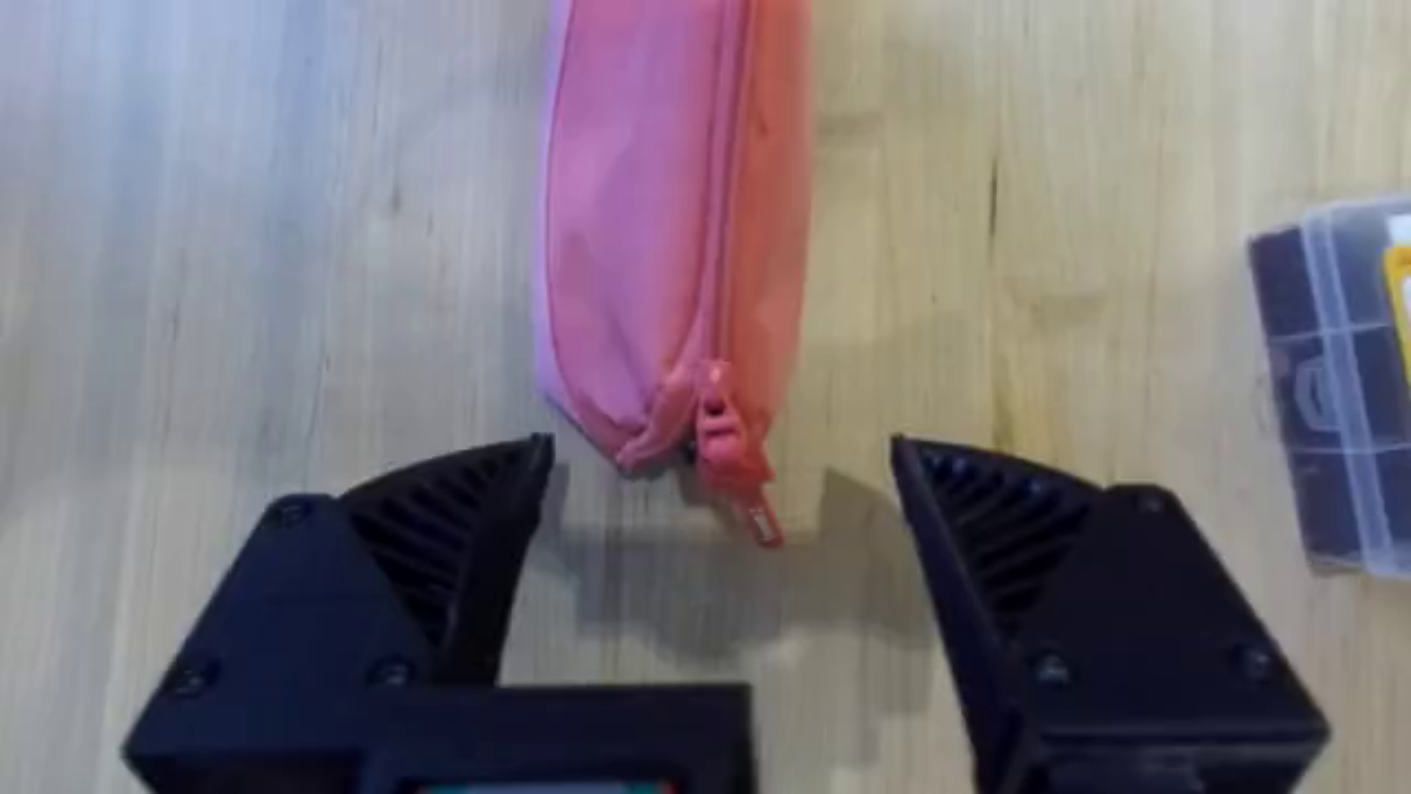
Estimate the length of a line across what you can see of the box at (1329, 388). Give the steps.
Real size: about 13.5 cm
Endpoints: (1329, 206), (1329, 567)
Size in pixels = 567 - 206 = 361 px
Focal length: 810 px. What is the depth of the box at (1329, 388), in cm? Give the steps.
Depth = focal length * real size / size in pixels = 810 * 13.5 / 361 = 30.3 cm
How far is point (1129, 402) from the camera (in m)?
0.30
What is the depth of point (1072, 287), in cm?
30.3
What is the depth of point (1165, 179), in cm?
31.3
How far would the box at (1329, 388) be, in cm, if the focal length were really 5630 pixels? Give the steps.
Depth = focal length * real size / size in pixels = 5630 * 13.5 / 361 = 210.5 cm
